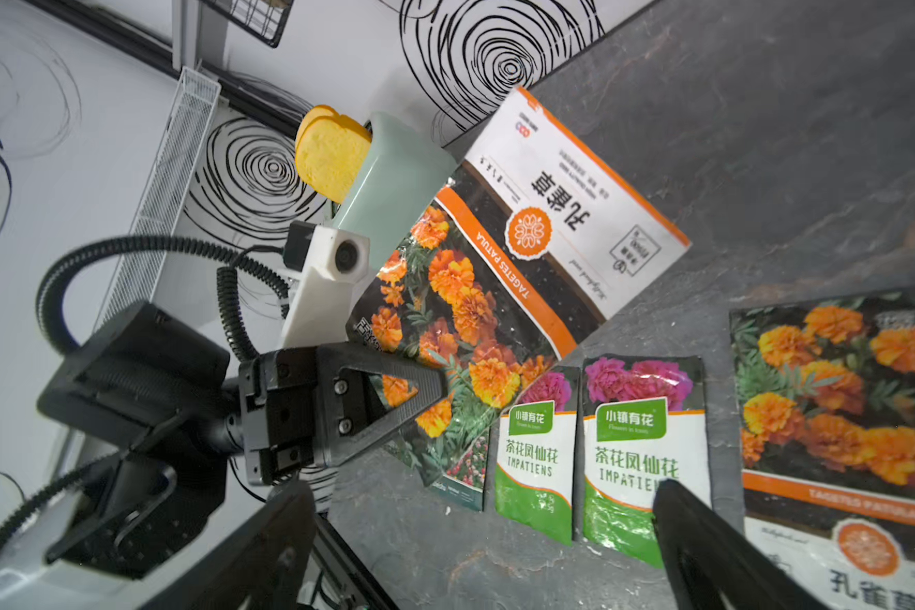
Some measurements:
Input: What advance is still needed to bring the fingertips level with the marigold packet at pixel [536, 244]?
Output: about 9.9cm
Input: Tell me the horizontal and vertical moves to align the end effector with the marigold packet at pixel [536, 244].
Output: right: 2.3cm and up: 3.4cm
